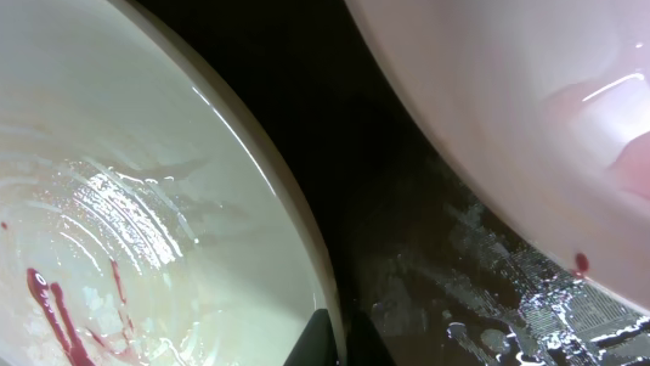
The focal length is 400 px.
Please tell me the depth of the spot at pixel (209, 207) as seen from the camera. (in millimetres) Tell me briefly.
Looking through the camera, the spot at pixel (209, 207) is about 93 mm away.
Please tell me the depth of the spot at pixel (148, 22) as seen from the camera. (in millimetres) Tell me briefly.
Looking through the camera, the spot at pixel (148, 22) is about 81 mm away.
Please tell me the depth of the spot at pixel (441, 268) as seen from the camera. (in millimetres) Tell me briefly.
Looking through the camera, the spot at pixel (441, 268) is about 88 mm away.
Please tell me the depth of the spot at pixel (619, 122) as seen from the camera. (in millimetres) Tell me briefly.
Looking through the camera, the spot at pixel (619, 122) is about 60 mm away.
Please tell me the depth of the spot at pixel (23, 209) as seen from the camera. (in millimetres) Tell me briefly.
Looking through the camera, the spot at pixel (23, 209) is about 112 mm away.
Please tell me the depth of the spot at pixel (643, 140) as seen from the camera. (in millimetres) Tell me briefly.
Looking through the camera, the spot at pixel (643, 140) is about 60 mm away.
